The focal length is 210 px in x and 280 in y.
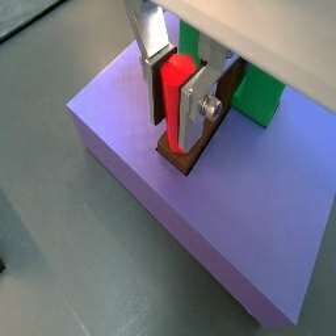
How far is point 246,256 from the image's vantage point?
0.464 ft

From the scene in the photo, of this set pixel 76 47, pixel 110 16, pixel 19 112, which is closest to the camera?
pixel 19 112

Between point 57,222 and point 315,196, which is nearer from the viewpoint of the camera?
point 315,196

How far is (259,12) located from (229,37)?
1.2cm

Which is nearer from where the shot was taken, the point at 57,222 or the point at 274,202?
the point at 274,202

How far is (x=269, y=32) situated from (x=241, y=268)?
4.47 inches

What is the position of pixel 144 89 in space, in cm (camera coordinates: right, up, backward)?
(-2.0, 6.0, -21.0)

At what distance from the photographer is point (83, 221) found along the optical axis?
0.212 meters

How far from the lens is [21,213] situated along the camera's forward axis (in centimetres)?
21.7

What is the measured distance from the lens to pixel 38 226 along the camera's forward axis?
0.211 meters

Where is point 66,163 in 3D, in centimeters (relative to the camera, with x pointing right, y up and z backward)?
(-11.6, 0.4, -24.1)

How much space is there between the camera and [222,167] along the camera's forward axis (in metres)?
0.171

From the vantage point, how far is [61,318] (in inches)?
6.96

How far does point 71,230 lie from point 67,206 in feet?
0.071

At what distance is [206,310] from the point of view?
0.579 ft

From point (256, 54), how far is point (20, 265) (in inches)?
9.21

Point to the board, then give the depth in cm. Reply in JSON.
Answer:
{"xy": [198, 223], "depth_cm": 15.2}

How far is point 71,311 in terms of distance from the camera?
17.9 centimetres
